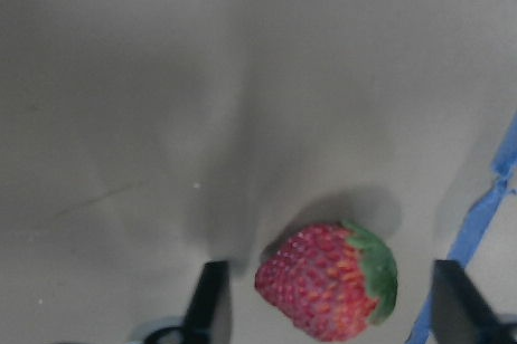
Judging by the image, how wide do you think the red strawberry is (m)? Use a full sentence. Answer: To grasp the red strawberry, the gripper must open about 0.031 m.
